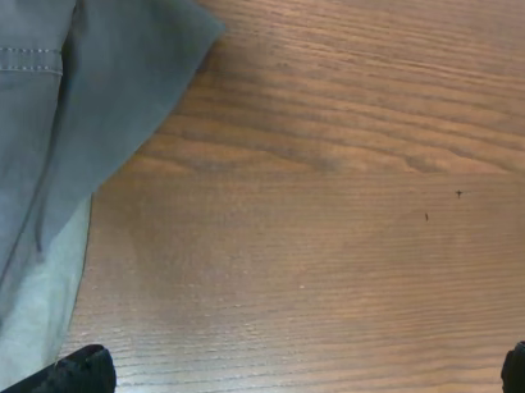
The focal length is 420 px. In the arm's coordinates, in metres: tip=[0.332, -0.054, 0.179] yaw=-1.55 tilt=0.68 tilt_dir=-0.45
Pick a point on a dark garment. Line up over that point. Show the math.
Dark garment: at (46, 71)
Going straight down, the gripper lands at: (209, 306)
Offset right in the image ≈ -0.086 m
Offset up in the image ≈ 0.112 m
Image right, in the arm's axes = (cos(yaw), sin(yaw)) = (cos(-1.55), sin(-1.55)) = (0.021, -1.000)
Image up, in the arm's axes = (-sin(yaw), cos(yaw)) = (1.000, 0.021)
Move = offset right * image right + offset up * image up = -0.086 * (0.021, -1.000) + 0.112 * (1.000, 0.021) = (0.110, 0.088) m
Goal = tip + move = (0.332, -0.054) + (0.110, 0.088) = (0.442, 0.034) m
Length of the move = sqrt(0.110^2 + 0.088^2) = 0.141 m
Already lined up (within 0.02 m)? 0.141 >= 0.02, so no
